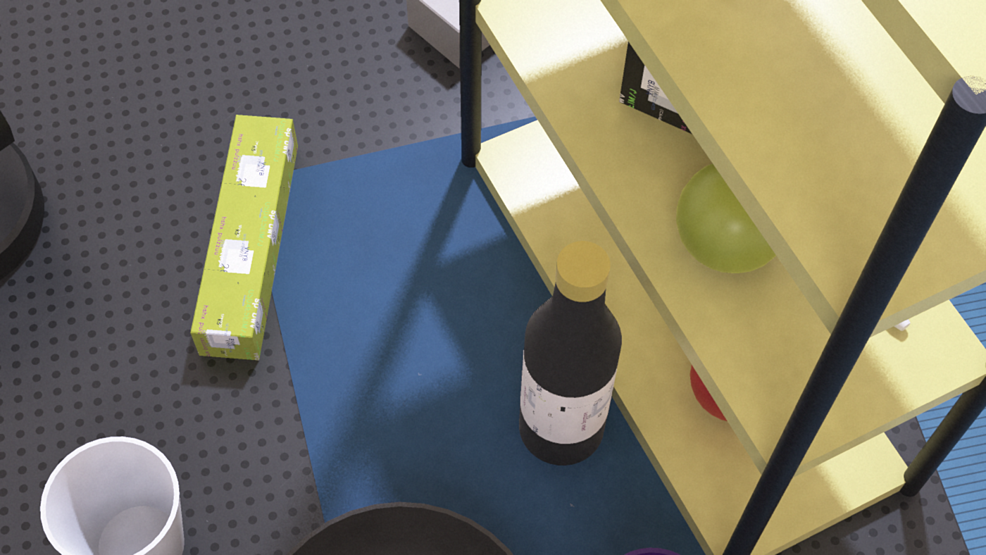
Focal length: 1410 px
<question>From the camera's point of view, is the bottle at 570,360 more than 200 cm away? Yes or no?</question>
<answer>no</answer>
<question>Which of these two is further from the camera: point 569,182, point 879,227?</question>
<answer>point 569,182</answer>
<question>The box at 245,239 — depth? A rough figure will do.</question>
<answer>102 cm</answer>
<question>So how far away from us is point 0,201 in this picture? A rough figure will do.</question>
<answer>104 cm</answer>
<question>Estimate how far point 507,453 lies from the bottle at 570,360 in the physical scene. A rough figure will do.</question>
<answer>16 cm</answer>
